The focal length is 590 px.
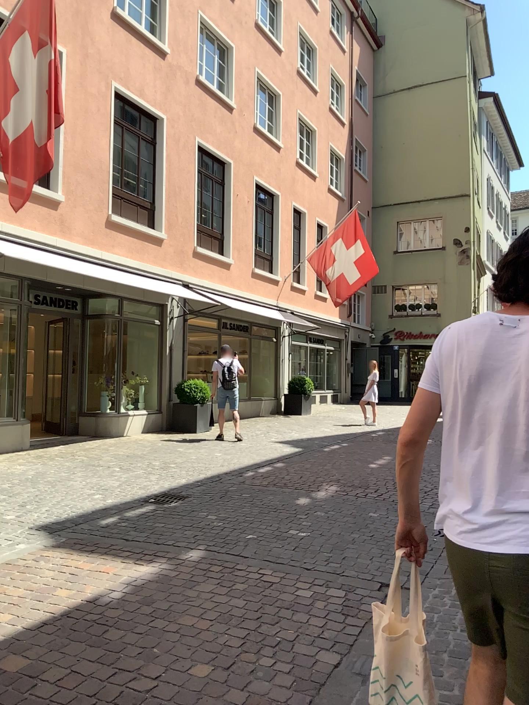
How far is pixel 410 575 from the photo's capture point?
173cm

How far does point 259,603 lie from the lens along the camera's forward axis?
342cm

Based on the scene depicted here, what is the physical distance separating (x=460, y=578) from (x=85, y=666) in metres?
1.97

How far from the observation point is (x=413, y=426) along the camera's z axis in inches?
61.7

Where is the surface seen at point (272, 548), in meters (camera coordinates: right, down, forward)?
(0.05, 1.48, 4.41)

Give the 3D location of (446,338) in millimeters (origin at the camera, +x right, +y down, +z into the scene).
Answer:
(471, -31, 1531)

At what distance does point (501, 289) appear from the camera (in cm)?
153

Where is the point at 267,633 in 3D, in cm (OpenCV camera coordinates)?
(1, 147, 305)

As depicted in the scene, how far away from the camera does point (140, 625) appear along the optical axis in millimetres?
3076

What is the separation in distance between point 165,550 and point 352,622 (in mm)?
1596

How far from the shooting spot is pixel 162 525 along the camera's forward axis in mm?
4918

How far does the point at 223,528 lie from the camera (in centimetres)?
486

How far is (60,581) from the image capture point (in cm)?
363

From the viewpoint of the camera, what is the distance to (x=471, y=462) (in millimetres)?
1447

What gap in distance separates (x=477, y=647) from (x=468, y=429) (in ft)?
1.95
